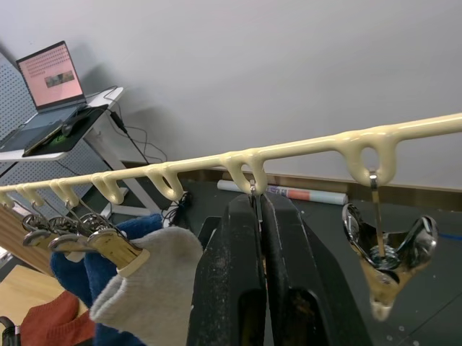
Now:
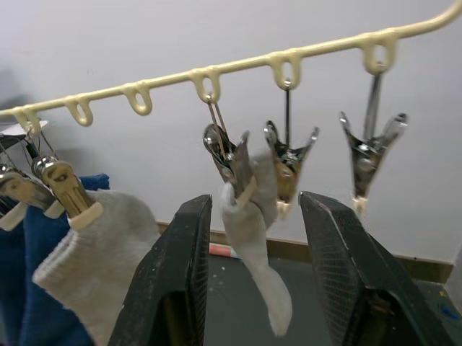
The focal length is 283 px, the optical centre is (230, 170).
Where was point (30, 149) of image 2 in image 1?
[114, 116]
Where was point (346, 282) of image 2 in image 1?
on the gripper
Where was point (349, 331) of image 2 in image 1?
on the gripper
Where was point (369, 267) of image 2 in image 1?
on the gripper
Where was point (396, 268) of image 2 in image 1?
on the gripper
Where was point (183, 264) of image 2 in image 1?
on the gripper
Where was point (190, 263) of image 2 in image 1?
on the gripper
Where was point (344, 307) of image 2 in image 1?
on the gripper
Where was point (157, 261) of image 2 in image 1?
on the gripper
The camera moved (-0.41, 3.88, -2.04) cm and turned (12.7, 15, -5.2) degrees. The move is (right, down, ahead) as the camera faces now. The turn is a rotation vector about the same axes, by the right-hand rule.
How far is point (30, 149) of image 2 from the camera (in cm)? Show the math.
Same point in image 1: (114, 116)
Lens distortion: small
Corrected for the turn = (114, 116) rotated by (-12.7, -15, 5.2) degrees = (22, 161)
Shift in y = 161 - 149 = 12 px
Pixels from centre = 161 - 170 = -9 px
Depth = (focal length · move down - pixels from centre · move ahead) / shift = (283 · 3.88 - (-9) · (-2.04)) / 12 = (1098.04 - 18.36) / 12 = 1079.68 / 12 = 90.0 cm
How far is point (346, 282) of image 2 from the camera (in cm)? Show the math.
Same point in image 1: it moves with the camera, so can't triangulate
Estimated depth ≈ 6.6 cm
